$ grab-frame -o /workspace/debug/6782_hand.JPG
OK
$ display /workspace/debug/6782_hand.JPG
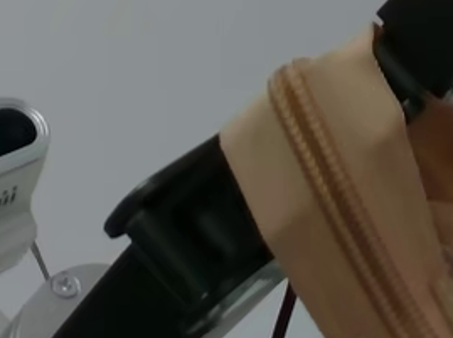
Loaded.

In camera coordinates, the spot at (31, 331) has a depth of 225 mm.
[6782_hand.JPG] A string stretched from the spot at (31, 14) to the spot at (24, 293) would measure 200 mm.
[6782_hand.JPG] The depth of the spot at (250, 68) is 754 mm.
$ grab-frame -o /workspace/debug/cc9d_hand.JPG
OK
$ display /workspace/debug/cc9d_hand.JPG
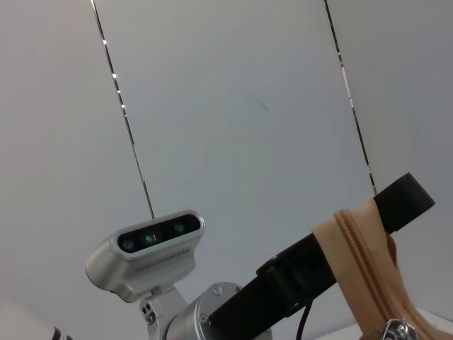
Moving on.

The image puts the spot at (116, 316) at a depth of 709 mm.
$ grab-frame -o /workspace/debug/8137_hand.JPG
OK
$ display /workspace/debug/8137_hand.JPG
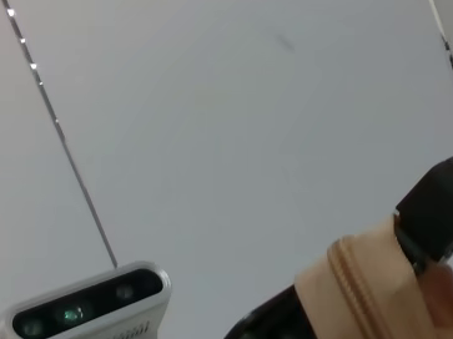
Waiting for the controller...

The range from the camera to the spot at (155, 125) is 753 mm.
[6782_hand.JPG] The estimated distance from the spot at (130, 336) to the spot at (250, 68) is 562 mm.
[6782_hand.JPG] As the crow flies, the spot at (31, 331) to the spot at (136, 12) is 525 mm.
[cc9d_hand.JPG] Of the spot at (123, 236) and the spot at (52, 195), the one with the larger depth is the spot at (52, 195).
